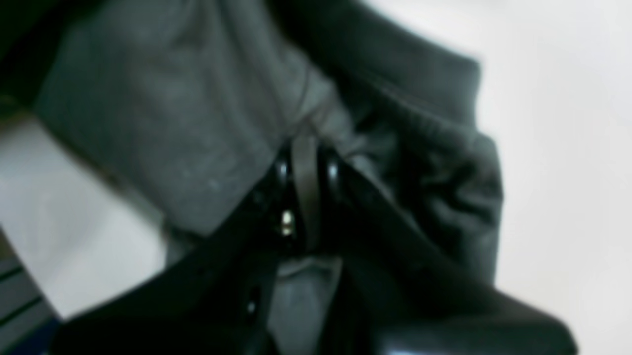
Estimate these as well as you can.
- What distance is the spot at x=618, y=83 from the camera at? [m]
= 0.122
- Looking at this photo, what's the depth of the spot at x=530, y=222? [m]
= 0.127
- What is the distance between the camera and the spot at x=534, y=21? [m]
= 0.118
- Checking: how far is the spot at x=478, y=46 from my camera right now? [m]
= 0.119
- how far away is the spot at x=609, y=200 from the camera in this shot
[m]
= 0.127
